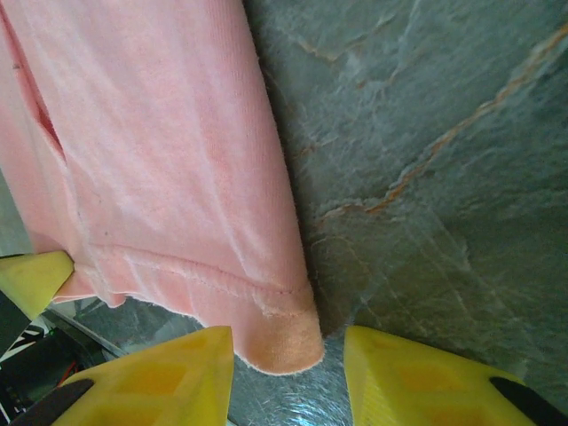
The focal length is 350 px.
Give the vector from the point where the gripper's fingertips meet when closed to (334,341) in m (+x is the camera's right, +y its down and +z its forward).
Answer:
(0.013, 0.001, 0.003)

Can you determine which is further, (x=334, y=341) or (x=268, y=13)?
(x=334, y=341)

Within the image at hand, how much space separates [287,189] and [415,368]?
48mm

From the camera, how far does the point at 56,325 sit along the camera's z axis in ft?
1.30

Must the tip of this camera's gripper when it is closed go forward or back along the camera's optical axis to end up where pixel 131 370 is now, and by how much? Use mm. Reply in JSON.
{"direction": "back", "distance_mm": 25}

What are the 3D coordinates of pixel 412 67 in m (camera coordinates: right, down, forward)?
(0.020, -0.023, 0.055)

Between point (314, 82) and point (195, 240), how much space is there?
6.9cm

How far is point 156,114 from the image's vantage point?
10.6cm

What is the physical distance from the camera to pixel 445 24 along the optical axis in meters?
0.05

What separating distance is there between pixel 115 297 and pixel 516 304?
0.19 metres

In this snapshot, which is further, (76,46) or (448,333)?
(76,46)

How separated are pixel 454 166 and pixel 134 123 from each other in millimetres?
101

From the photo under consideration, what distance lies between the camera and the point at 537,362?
0.202 ft

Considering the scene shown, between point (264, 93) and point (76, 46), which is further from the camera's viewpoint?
point (76, 46)

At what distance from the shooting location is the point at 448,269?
0.216 ft

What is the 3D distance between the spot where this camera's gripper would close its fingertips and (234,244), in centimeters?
3.0

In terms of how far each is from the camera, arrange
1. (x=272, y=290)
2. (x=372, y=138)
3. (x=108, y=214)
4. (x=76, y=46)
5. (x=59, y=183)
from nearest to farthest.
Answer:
(x=372, y=138), (x=272, y=290), (x=76, y=46), (x=108, y=214), (x=59, y=183)

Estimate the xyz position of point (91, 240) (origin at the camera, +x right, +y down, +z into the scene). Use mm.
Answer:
(-100, 16, 177)

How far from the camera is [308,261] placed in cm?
9.1

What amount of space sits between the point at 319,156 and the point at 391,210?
0.02m

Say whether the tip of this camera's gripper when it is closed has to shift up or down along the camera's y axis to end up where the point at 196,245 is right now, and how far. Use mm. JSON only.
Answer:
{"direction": "up", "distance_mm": 23}

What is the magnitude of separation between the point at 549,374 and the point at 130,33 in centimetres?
12.7

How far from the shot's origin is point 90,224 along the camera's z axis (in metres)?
0.17

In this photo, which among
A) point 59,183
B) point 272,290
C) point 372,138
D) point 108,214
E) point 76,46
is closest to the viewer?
point 372,138

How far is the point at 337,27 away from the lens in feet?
0.20

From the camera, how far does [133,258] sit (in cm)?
15.2

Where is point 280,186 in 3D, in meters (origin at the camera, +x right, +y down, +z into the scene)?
(-0.002, -0.006, 0.083)
